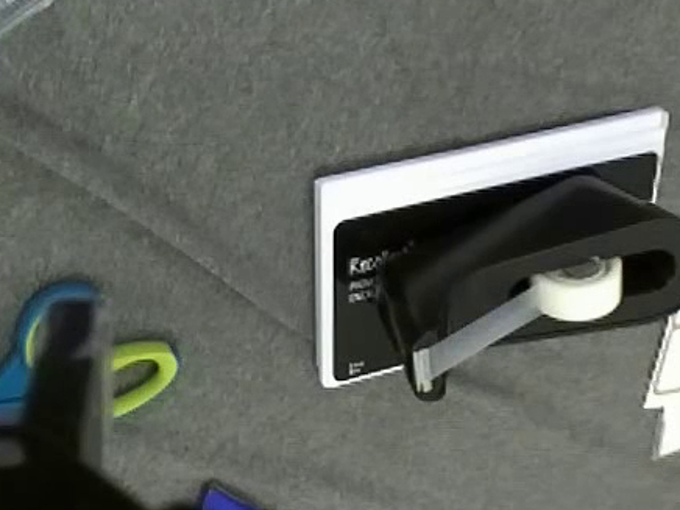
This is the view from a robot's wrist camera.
Work out how far the flat pack at 463,173 is from the camera's viewpoint. Measure in centimeters. Leave out the unit. Answer: 57.9
What is the depth value of the tape dispenser at 534,244? Measure in centimeters. Leave out the unit. Answer: 55.0
How far is the spot at pixel 584,184 from where the picture was taken? Measure in centimeters. Leave out the unit. Answer: 58.7
Next, the distance between the flat pack at 463,173 and the tape dispenser at 534,244. Measure in centimeters. Leave out the unit. Answer: 5.4
Distance from the spot at pixel 131,317 to the spot at pixel 99,36? Measure in centimeters. Leave out the unit. Answer: 14.7
what is distance of the spot at pixel 350,200 to the camera
Measure in centimeters. Leave out the unit. Answer: 56.5
